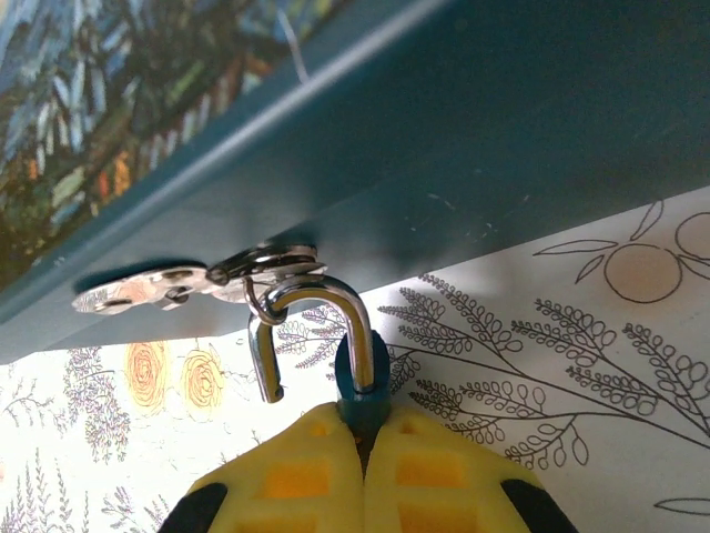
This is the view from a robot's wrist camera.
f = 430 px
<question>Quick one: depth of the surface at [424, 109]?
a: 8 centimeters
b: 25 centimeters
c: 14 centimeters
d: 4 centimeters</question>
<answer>d</answer>
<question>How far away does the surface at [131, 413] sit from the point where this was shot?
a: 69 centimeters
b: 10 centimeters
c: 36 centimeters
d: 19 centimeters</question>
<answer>d</answer>
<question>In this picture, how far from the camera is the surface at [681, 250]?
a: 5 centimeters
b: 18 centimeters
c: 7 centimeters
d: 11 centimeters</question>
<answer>c</answer>
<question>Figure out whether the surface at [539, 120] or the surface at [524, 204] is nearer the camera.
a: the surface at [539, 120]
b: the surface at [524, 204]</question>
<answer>a</answer>
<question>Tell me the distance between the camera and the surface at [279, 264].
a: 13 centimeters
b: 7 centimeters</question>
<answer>b</answer>
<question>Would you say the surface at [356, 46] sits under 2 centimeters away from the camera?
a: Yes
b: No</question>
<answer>b</answer>
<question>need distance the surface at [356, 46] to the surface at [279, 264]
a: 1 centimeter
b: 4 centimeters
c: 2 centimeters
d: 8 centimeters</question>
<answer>b</answer>
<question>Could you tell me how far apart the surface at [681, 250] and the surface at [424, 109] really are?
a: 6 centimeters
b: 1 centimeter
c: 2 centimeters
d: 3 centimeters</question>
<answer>a</answer>
